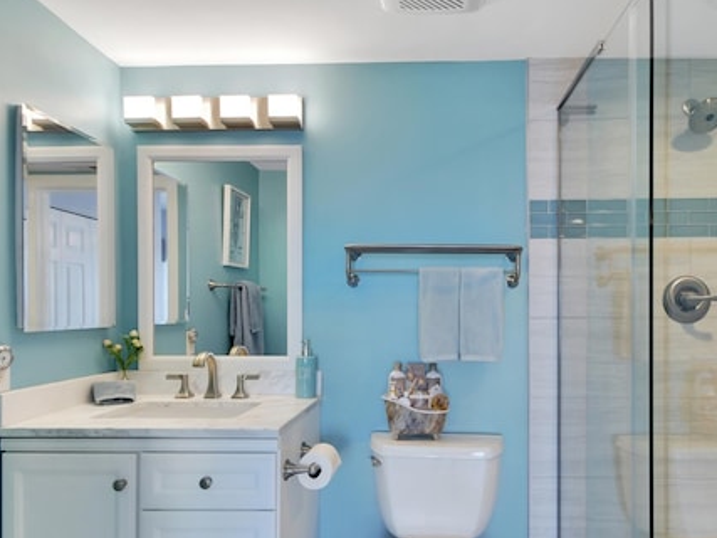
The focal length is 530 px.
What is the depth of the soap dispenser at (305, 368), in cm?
196.2
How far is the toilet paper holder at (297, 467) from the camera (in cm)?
158.0
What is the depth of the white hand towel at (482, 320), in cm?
192.4
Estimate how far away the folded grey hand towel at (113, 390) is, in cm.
187.0
